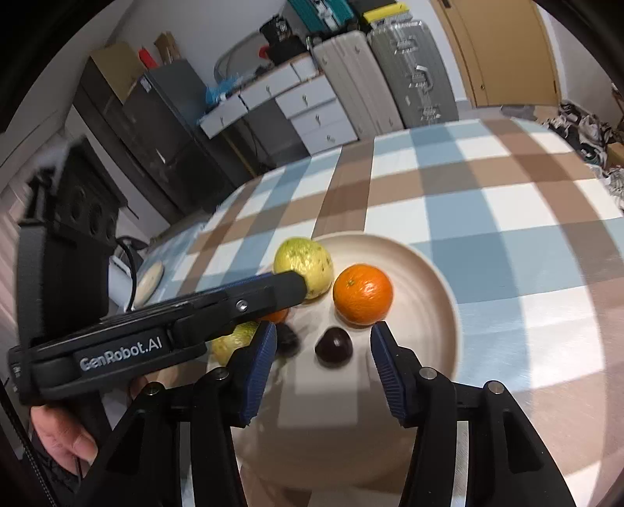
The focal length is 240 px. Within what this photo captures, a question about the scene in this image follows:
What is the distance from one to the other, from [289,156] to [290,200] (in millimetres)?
2045

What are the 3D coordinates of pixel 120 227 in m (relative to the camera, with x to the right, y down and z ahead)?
(-2.938, -0.592, 2.494)

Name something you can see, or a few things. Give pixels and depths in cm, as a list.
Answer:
- smaller dark fruit [286, 339]: 19.1 cm
- guava [308, 261]: 19.3 cm
- plum [334, 346]: 15.7 cm
- checked tablecloth [506, 218]: 17.4 cm

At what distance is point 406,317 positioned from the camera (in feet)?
0.55

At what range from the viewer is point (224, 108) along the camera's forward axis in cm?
137.9

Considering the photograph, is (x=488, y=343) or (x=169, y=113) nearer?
(x=488, y=343)

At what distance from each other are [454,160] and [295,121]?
4.786ft

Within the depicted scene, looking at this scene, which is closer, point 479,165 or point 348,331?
point 348,331

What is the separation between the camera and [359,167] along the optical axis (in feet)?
1.15

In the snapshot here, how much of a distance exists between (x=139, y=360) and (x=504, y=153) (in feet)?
1.32

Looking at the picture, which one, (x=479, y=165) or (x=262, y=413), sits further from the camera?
(x=479, y=165)

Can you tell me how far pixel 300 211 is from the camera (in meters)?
0.34

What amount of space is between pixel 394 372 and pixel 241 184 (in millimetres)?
2323

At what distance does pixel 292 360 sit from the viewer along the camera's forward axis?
0.624ft

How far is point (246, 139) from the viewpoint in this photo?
2.08m

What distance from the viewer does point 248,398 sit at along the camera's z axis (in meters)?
0.07

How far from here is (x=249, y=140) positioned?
2.10 metres

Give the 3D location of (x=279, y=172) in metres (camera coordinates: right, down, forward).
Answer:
(-0.099, -0.217, 0.504)
